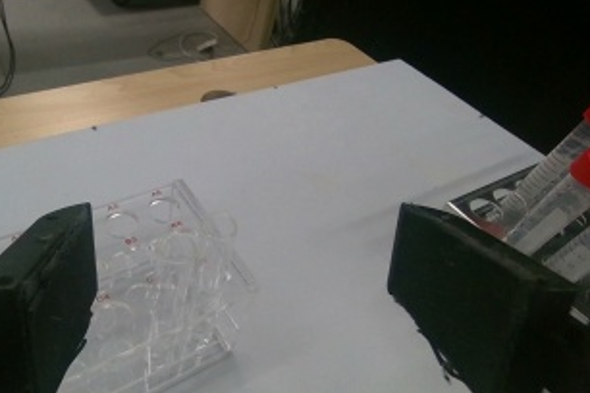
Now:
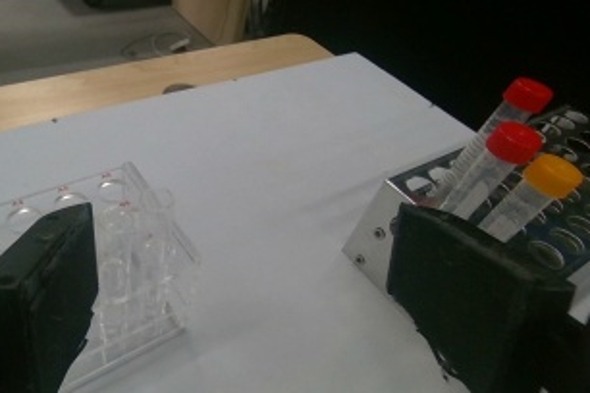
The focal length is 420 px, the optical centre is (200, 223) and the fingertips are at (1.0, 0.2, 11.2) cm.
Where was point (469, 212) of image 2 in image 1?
[543, 241]
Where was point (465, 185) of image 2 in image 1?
[540, 212]
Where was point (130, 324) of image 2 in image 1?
[177, 349]
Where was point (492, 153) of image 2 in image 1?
[577, 180]
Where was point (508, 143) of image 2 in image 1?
out of view
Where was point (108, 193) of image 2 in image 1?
[159, 212]
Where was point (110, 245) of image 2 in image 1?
[163, 269]
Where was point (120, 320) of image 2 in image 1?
[168, 346]
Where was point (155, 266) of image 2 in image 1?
[208, 292]
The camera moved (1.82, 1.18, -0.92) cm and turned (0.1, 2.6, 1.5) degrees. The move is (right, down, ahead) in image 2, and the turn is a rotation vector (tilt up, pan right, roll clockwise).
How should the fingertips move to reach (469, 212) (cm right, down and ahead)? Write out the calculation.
In image 1: (543, 241)
Lens distortion: small
With the camera's turn undone = (543, 241) rotated by (-0.1, -2.6, -1.5) degrees = (513, 233)
Shift in x = 513 - 469 = 44 px
Pixels from centre = 513 - 200 = 313 px
Depth = (focal length · move right - pixels from centre · move ahead) / shift = (420 · 1.82 - 313 · (-0.92)) / 44 = (764.4 - (-287.96)) / 44 = 1052.36 / 44 = 23.9 cm
Right of the camera ≈ 15.5 cm
Down from the camera ≈ -0.6 cm
From the fingertips = (right, down, depth) - fingertips = (15.5, -0.6, 23.9) - (1.0, 0.2, 11.2) = (14.5, -0.8, 12.7) cm
Would the fingertips close on that exact spot? no
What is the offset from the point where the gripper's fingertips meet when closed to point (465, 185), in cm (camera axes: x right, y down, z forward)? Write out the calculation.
In image 1: (540, 212)
Lens distortion: small
With the camera's turn undone = (540, 212) rotated by (-0.1, -2.6, -1.5) degrees = (509, 205)
Shift in x = 509 - 465 = 44 px
Pixels from centre = 509 - 200 = 309 px
Depth = (focal length · move right - pixels from centre · move ahead) / shift = (420 · 1.82 - 309 · (-0.92)) / 44 = (764.4 - (-284.28)) / 44 = 1048.68 / 44 = 23.8 cm
Right of the camera = (x - centre x) · depth / focal length = (465 - 200) · 23.8 / 420 = 15.0 cm
Down from the camera = (y - centre y) · depth / focal length = (185 - 223) · 23.8 / 420 = -2.2 cm
From the fingertips = (right, down, depth) - fingertips = (15.0, -2.2, 23.8) - (1.0, 0.2, 11.2) = (14.0, -2.4, 12.6) cm
Would the fingertips close on that exact spot? no
